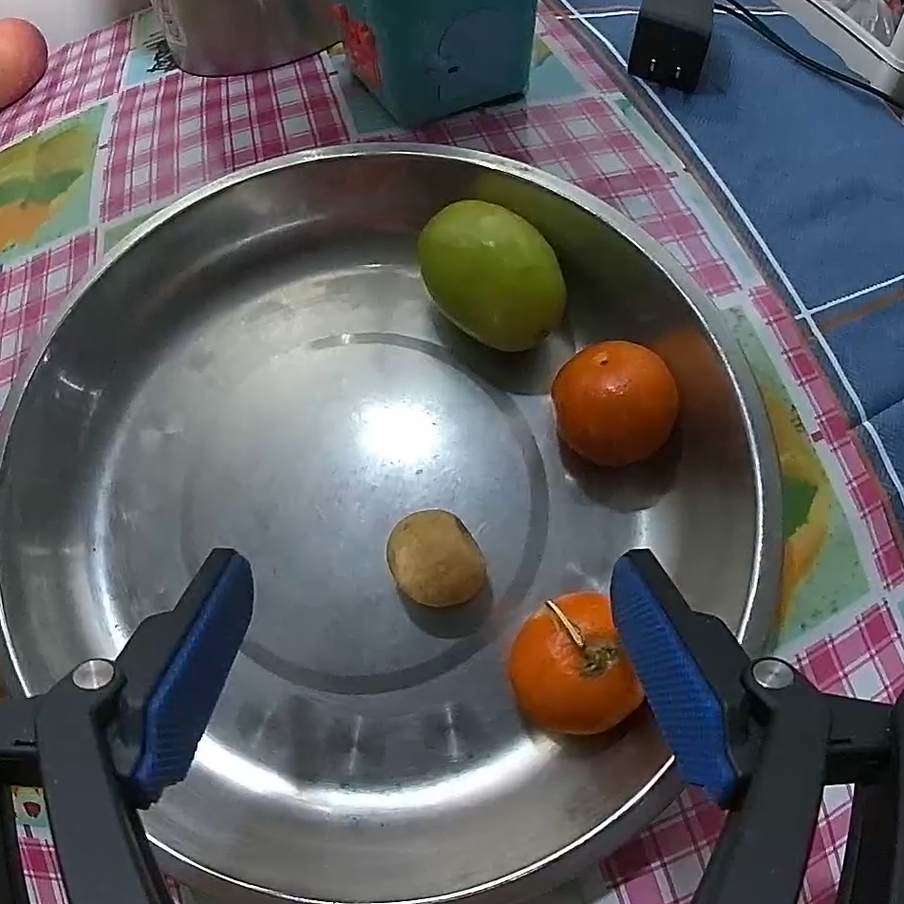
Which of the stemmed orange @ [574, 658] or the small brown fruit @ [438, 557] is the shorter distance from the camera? the stemmed orange
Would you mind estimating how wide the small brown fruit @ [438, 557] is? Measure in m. 0.023 m
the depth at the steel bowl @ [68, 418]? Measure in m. 0.168 m
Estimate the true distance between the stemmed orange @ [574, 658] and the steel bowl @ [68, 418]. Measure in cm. 16.8 cm
